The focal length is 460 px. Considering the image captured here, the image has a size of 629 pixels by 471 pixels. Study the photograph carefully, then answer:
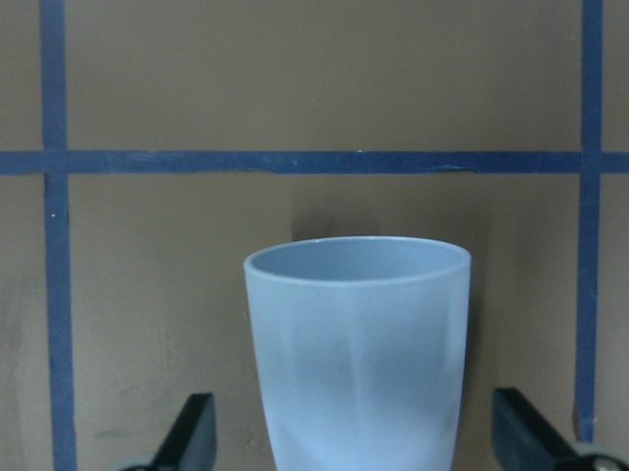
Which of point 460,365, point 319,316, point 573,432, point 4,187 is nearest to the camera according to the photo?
point 319,316

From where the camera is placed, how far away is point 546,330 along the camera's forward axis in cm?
21.0

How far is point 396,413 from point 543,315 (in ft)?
0.35

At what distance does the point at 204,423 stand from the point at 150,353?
77mm

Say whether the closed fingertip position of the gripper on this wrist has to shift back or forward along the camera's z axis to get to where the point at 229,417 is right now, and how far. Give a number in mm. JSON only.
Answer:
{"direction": "forward", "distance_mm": 42}

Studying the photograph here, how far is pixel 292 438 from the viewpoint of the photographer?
0.15 meters

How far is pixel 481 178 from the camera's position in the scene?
0.20 metres

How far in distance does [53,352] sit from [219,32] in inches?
6.09

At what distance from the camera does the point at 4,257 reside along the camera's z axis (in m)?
0.19

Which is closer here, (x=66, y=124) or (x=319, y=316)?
(x=319, y=316)

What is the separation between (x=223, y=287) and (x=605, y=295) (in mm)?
175

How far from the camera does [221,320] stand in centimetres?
20.0

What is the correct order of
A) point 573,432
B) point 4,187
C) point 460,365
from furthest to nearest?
point 573,432, point 4,187, point 460,365

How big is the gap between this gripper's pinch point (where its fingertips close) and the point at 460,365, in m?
0.04

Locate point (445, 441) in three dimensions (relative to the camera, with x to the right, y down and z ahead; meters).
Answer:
(0.045, 0.070, 0.157)

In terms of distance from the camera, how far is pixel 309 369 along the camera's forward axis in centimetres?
14.2

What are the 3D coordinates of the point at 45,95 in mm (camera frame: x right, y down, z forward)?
(-113, -59, 190)

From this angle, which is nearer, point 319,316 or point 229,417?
point 319,316

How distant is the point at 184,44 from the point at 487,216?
0.499 ft

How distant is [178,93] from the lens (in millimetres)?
194

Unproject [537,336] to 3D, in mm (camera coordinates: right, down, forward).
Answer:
(102, 46, 210)

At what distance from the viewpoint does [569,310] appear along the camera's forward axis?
21.0cm

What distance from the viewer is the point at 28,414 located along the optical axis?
196 mm

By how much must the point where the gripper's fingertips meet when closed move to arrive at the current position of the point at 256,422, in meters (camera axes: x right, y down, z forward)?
(-0.039, 0.025, 0.043)

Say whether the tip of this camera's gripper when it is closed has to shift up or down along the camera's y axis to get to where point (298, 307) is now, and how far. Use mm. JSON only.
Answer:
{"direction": "up", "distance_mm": 36}

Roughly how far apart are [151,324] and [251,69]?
0.388ft
